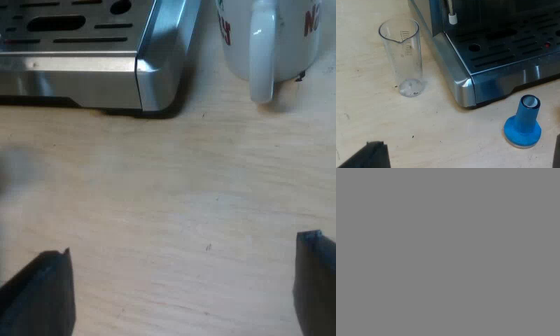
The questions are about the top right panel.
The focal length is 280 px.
the wand near x=452, y=19 z-depth (inches):
17.0
the machine near x=466, y=78 depth value (inches):
15.2
pixel x=493, y=5 distance from viewpoint (inches):
18.2
point-to-point distance the machine near x=466, y=78–pixel x=411, y=114 (inches):
4.0
lens-to-pixel x=524, y=60 distance (inches):
16.1
deeper of pixel x=459, y=144 and the drip tray near x=530, y=43:
drip tray near x=530, y=43
depth gap pixel x=399, y=124 vs pixel x=558, y=165 (inches):
11.5
